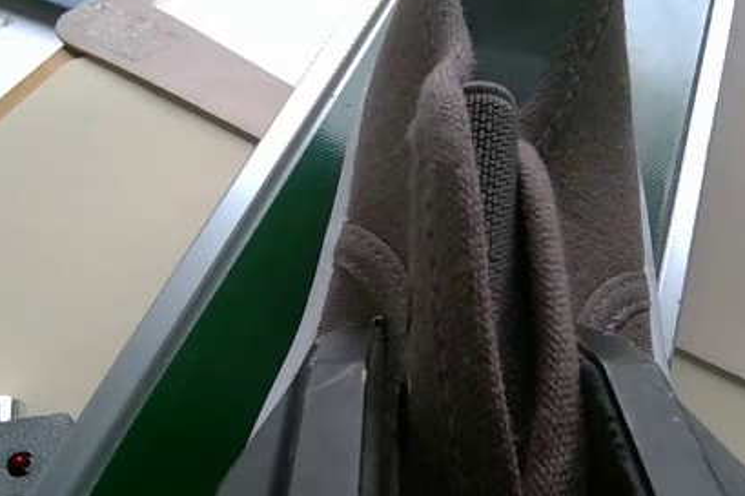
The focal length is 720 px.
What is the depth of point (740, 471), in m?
0.066
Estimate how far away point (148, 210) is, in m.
0.212
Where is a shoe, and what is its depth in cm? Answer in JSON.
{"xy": [490, 237], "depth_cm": 8.0}
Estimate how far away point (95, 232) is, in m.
0.205
